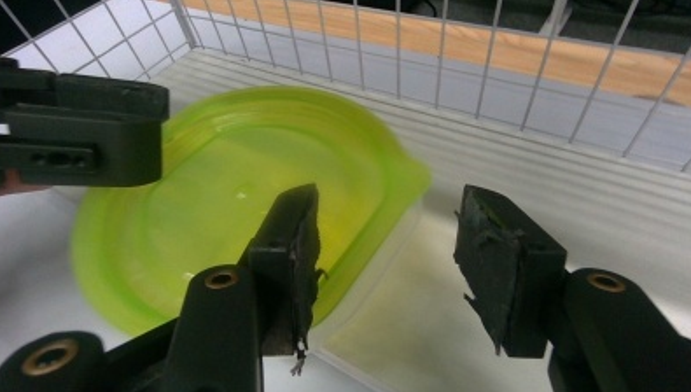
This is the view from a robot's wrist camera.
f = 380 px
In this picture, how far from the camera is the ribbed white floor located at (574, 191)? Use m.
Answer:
Approximately 0.182 metres
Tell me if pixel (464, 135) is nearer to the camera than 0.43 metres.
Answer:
Yes
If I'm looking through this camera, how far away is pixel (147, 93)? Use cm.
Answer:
Approximately 15.6 centimetres
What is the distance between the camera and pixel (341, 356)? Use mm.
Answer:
Approximately 147 millimetres
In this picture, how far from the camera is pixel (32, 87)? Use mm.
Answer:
Approximately 152 millimetres
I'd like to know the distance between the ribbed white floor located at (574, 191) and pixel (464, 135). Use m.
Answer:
Approximately 0.064 metres
